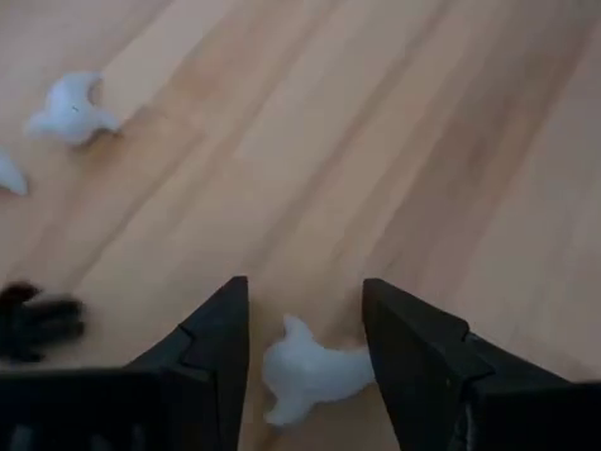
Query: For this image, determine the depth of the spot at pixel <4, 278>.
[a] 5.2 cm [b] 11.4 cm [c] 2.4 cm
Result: [b]
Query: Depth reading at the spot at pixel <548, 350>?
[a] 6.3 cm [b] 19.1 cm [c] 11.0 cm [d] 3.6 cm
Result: [c]
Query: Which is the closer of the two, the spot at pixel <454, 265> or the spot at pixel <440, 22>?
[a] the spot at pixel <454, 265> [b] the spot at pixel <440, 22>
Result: [a]
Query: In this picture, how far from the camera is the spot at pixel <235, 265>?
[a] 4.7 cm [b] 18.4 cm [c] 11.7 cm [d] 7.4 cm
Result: [c]
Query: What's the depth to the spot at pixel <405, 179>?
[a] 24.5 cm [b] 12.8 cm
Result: [b]
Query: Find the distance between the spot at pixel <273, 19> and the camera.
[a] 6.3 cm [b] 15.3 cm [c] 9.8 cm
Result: [b]
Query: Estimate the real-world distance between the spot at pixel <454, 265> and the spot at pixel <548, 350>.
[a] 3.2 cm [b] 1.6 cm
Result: [a]
